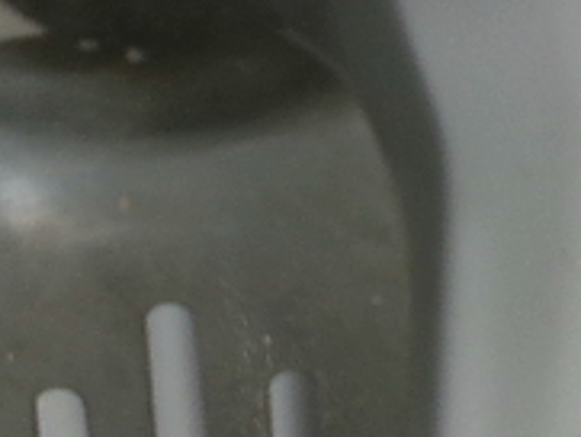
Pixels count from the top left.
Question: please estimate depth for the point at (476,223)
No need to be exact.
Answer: 11 cm.

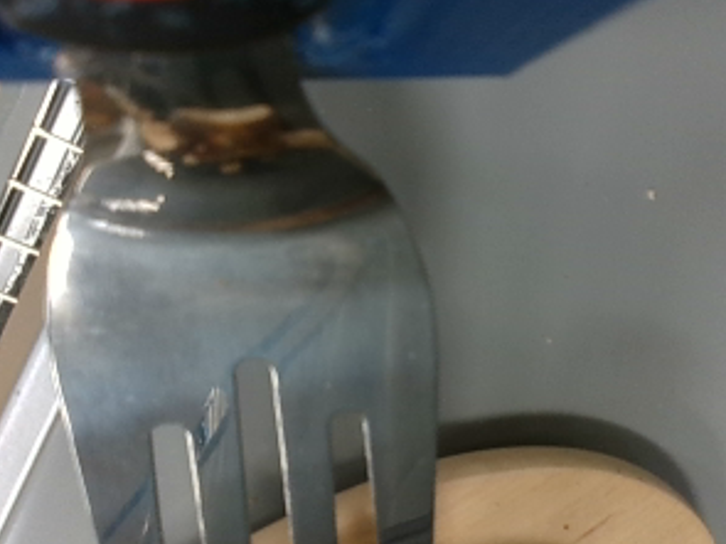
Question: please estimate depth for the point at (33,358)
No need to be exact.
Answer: 14 cm.

